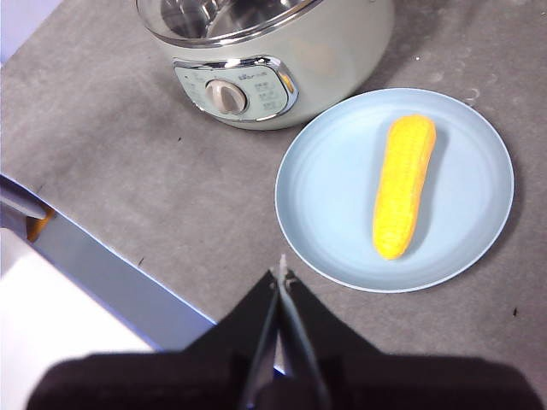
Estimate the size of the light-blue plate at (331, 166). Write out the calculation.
True size ≈ 19.9 cm
Edges: (275, 190), (513, 190)
Apparent size = 513 - 275 = 238 px
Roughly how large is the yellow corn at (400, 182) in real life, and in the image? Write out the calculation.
True size ≈ 12.9 cm
Edges: (383, 256), (416, 115)
Apparent size = sqrt((416 - 383)^2 + (256 - 115)^2) = 145 px
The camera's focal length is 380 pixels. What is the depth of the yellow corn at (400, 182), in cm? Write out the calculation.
Distance = focal length * true size / apparent size = 380 * 12.9 / 145 = 33.8 cm
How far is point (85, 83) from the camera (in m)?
0.60
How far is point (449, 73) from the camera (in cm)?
39.6
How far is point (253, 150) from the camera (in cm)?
43.3
